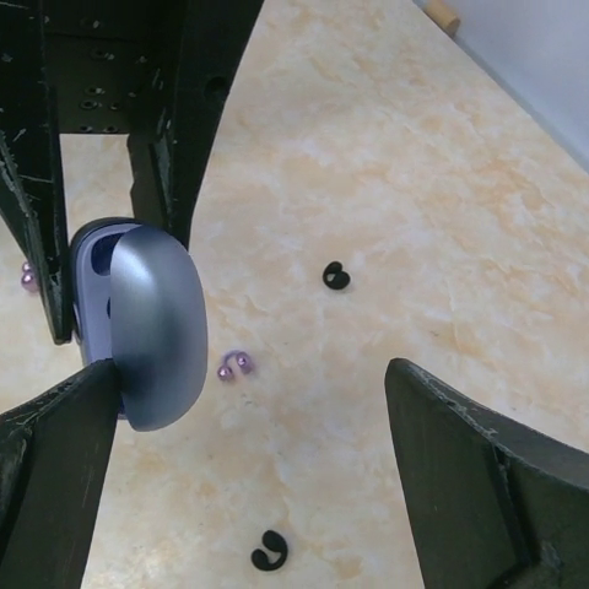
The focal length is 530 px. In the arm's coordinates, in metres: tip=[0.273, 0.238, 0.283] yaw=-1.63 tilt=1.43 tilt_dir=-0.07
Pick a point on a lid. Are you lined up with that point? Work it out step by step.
Lid: pixel (158, 322)
Spot straight below the gripper: (234, 528)
Gap right in the image: about -0.025 m
Gap up in the image: about 0.008 m
Image right, in the arm's axes = (cos(yaw), sin(yaw)) = (cos(-1.63), sin(-1.63)) = (-0.059, -0.998)
Image up, in the arm's axes = (-sin(yaw), cos(yaw)) = (0.998, -0.059)
Move = gap right * image right + gap up * image up = -0.025 * (-0.059, -0.998) + 0.008 * (0.998, -0.059) = (0.009, 0.024) m
Target = tip + move = (0.273, 0.238) + (0.009, 0.024) = (0.282, 0.262) m
Distance to move = sqrt(0.009^2 + 0.024^2) = 0.026 m
Lined up (within 0.02 m)? 0.026 >= 0.02, so no
